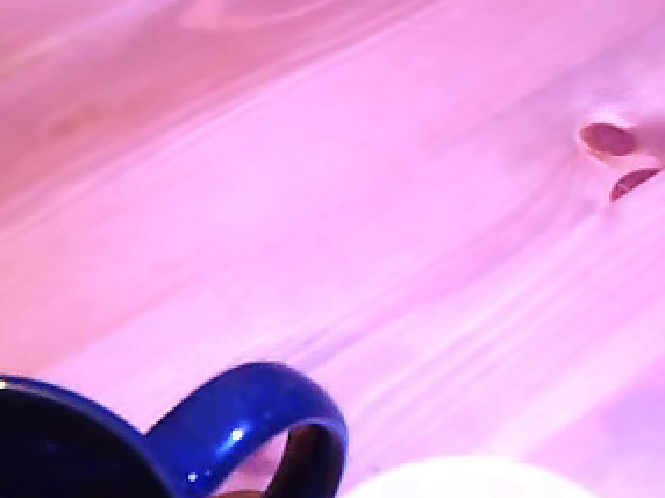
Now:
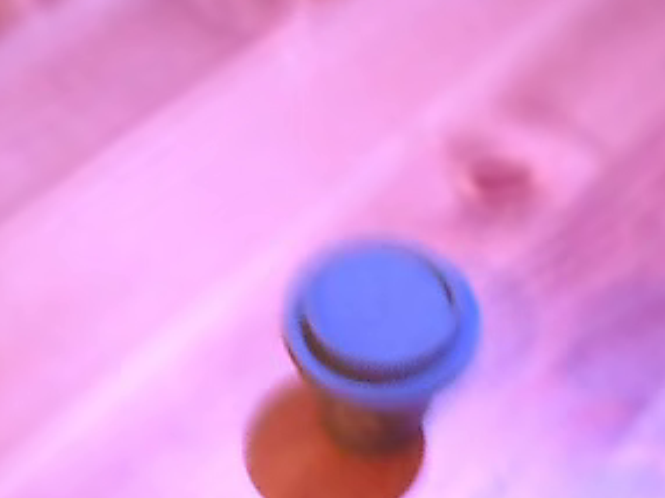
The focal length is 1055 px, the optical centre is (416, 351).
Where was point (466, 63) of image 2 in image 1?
out of view
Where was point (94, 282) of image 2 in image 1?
out of view
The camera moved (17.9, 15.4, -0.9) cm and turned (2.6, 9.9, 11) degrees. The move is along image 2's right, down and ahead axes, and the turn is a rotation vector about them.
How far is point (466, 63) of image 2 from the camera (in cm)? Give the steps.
Same point in image 1: out of view, so can't triangulate
Estimated depth ≈ 28.5 cm
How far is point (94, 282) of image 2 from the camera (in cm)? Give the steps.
Same point in image 1: out of view, so can't triangulate
Estimated depth ≈ 23.3 cm
